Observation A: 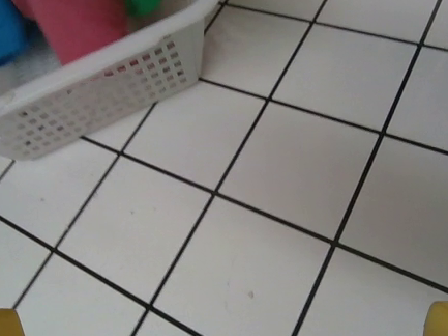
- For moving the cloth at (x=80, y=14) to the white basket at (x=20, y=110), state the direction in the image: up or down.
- down
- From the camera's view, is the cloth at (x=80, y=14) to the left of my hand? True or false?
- true
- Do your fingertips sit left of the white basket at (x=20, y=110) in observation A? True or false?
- false
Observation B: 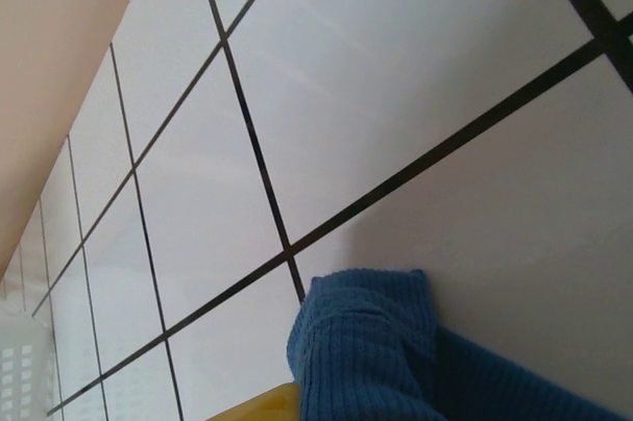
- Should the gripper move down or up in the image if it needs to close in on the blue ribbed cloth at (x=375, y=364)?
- up
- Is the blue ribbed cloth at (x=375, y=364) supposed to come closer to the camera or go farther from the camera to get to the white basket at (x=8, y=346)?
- farther
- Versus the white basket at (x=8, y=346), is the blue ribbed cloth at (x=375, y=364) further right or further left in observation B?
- right
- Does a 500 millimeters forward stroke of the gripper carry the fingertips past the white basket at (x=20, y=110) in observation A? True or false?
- true
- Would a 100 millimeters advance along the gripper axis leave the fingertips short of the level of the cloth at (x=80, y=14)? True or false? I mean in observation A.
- true
